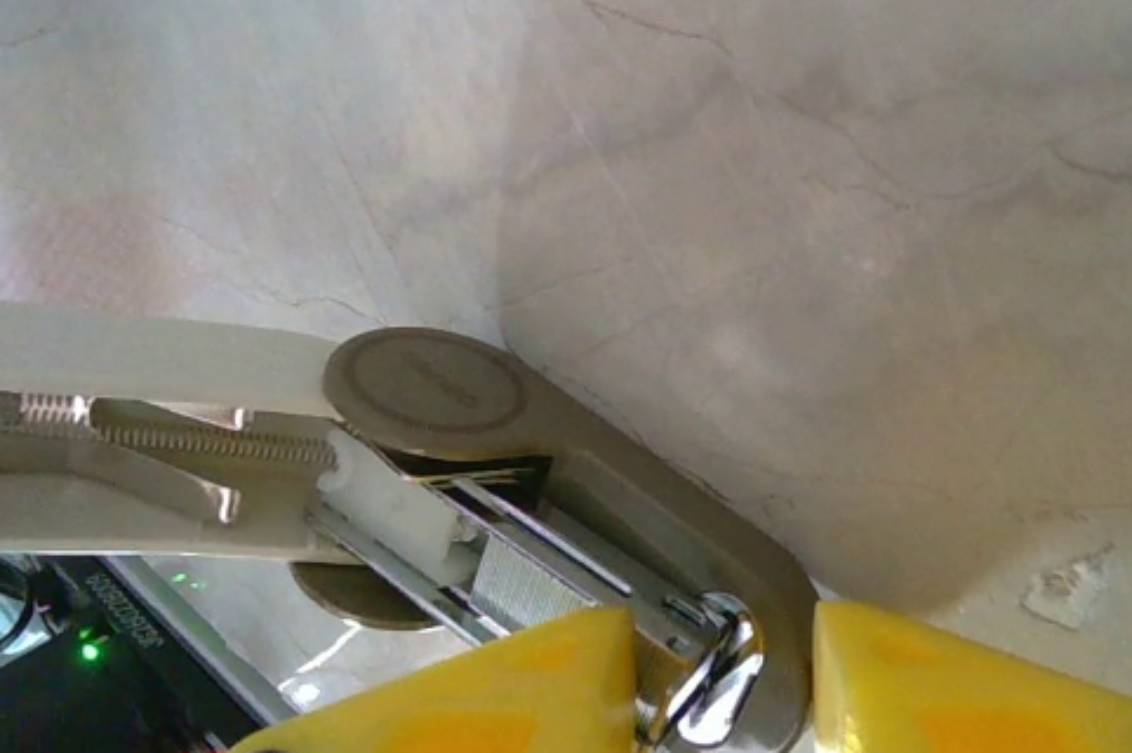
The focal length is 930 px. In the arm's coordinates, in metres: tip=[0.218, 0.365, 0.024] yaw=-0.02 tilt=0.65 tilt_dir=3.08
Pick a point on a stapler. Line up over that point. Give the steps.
Stapler: pixel (563, 441)
Going straight down, the gripper lands at: (719, 650)
Error right in the picture ≈ -0.023 m
Error up in the picture ≈ 0.015 m
Picture right, in the arm's axes = (cos(yaw), sin(yaw)) = (cos(-0.02), sin(-0.02)) = (1.000, -0.020)
Picture up, in the arm's axes = (-sin(yaw), cos(yaw)) = (0.020, 1.000)
Move = error right · picture right + error up · picture up = -0.023 · (1.000, -0.020) + 0.015 · (0.020, 1.000) = (-0.023, 0.015) m
Goal = tip + move = (0.218, 0.365) + (-0.023, 0.015) = (0.195, 0.380) m
Length of the move = √((-0.023)² + 0.015²) = 0.027 m
Lined up before the move (within 0.02 m)? 0.027 ≥ 0.02, so no
